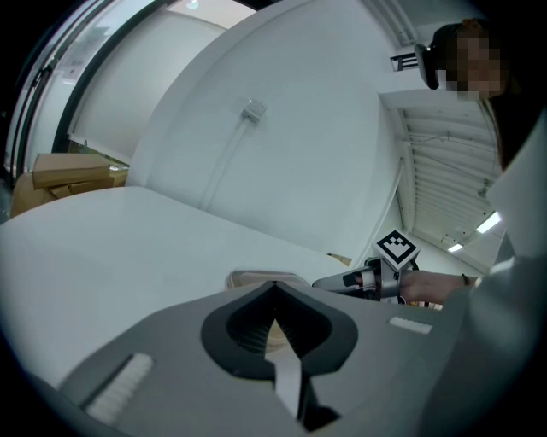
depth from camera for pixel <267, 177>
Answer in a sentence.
The estimated depth of pixel <267, 177> from the camera is 629 mm.

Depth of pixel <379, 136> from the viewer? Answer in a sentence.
Pixel <379, 136> lies at roughly 906 mm from the camera.

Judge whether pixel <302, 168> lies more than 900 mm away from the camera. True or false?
false

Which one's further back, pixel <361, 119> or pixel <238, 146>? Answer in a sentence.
Between pixel <361, 119> and pixel <238, 146>, the one lying at greater depth is pixel <361, 119>.

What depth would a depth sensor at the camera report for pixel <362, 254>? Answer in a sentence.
The depth of pixel <362, 254> is 1417 mm.

